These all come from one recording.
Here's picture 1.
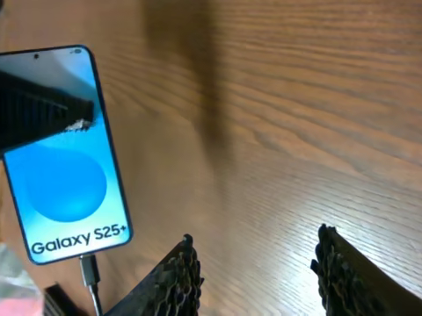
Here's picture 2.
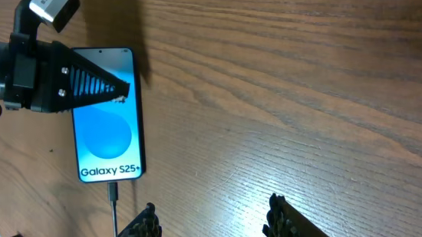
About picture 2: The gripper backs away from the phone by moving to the right.
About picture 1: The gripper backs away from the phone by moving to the right.
